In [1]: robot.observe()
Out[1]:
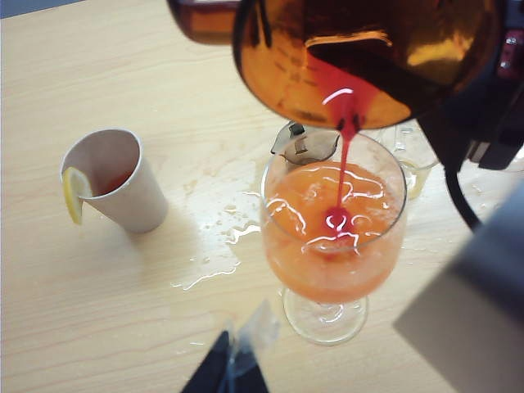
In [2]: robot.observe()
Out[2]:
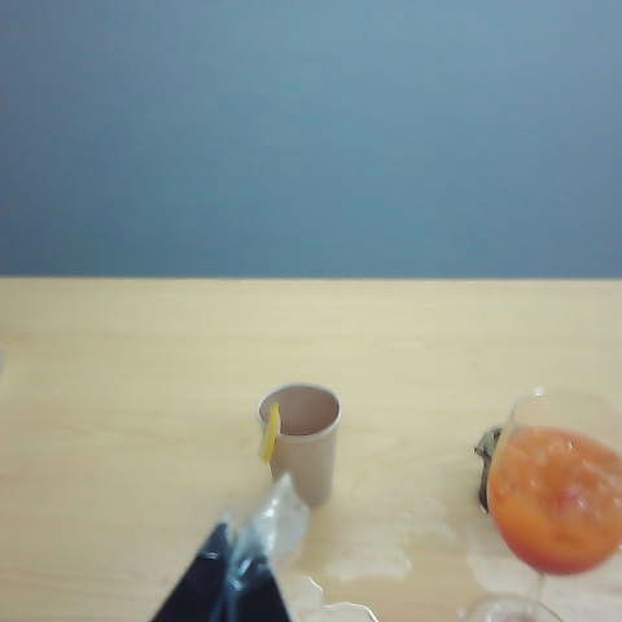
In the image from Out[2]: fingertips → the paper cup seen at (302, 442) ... 38 centimetres
